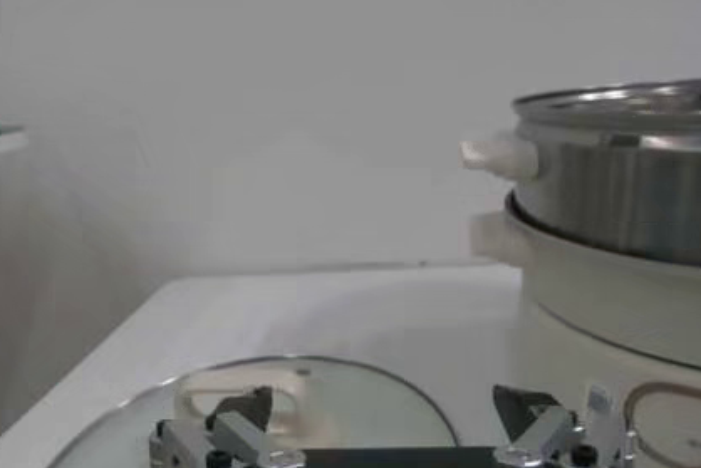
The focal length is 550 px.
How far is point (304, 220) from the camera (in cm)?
71.6
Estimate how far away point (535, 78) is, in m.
0.635
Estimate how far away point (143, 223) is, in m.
0.733
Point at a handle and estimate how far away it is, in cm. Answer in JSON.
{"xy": [502, 153], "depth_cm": 34.6}
